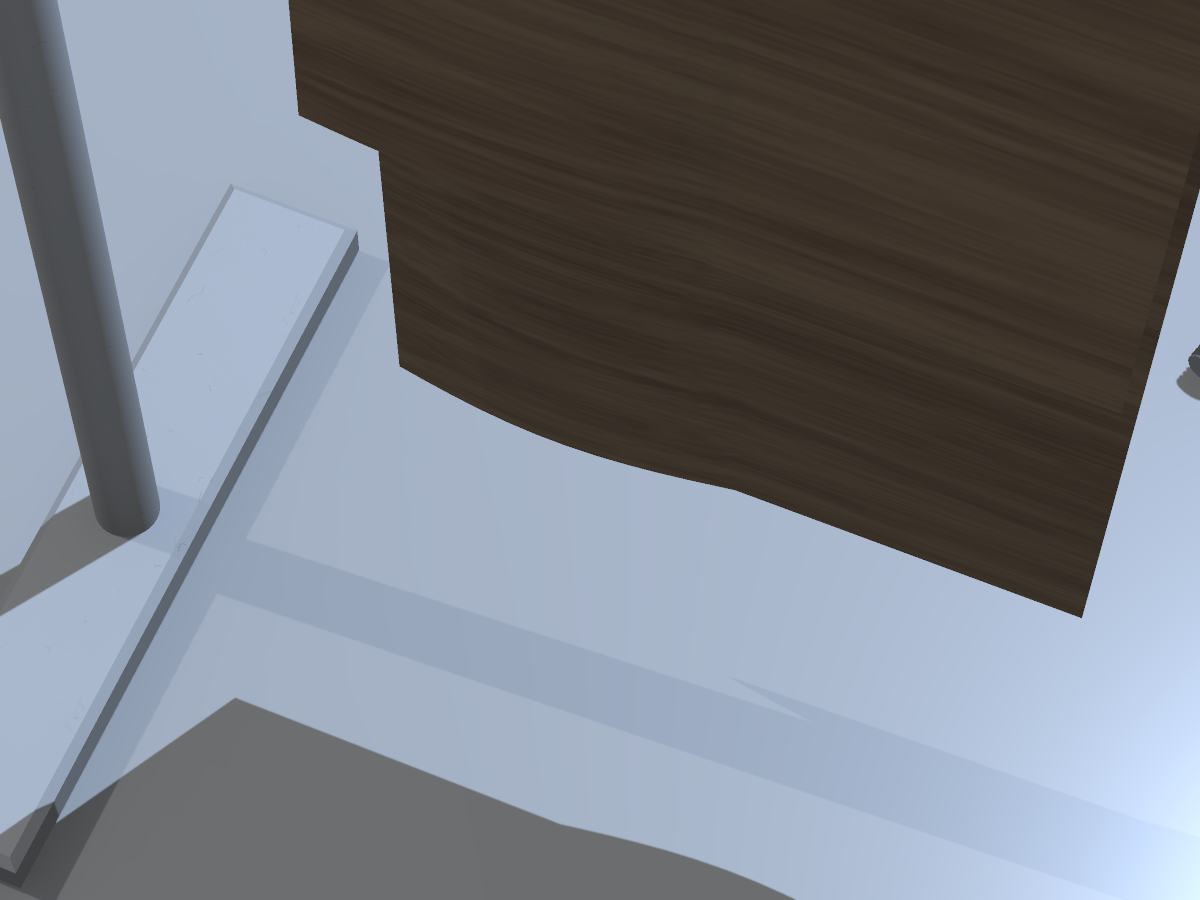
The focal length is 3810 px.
(1) Which object, pixel (1142, 425) or pixel (964, 462), has more distance to the camera?
Solution: pixel (1142, 425)
(2) Pixel (236, 347) — depth? Give it in cm. Digits only.
Solution: 79.9
(3) Can you tell how far pixel (77, 516) is from the camera? Give it in cm. Digits only.
Solution: 78.0
(4) Report the depth value at pixel (10, 760). Give it in cm. Digits only.
Solution: 75.5
(5) What's the range from the camera to pixel (695, 517)? Give it in cm. Digits only.
Solution: 79.5
(6) What depth does the camera see pixel (645, 490) at? Give it in cm. Digits only.
Solution: 79.8
(7) Give the 3D distance separating pixel (964, 462) and pixel (1142, 425). Give it in cm. Digits only.
Solution: 16.3
(8) What's the distance between pixel (236, 347) and pixel (77, 516)? Give it in cm. Digits only.
Solution: 5.0
